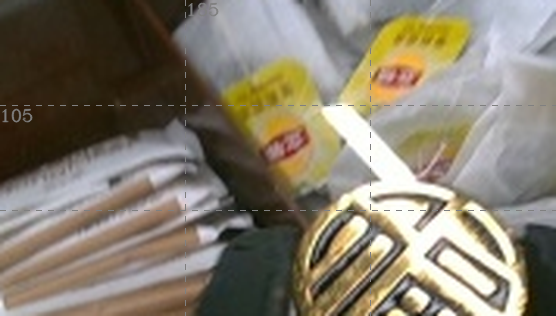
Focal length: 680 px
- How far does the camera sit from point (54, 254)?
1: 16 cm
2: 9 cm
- 1: 16 cm
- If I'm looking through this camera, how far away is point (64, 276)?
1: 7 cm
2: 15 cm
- 2: 15 cm
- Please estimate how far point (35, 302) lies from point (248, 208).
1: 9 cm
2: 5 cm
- 2: 5 cm
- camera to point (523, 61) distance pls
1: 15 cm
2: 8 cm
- 1: 15 cm
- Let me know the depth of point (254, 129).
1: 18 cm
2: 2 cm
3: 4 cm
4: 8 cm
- 1: 18 cm
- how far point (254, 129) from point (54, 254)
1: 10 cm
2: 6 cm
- 2: 6 cm
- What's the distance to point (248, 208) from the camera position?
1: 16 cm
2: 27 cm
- 1: 16 cm
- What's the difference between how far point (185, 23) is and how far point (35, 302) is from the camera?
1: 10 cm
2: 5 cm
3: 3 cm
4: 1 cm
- 2: 5 cm
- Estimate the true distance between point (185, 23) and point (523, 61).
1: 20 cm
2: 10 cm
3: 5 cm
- 2: 10 cm
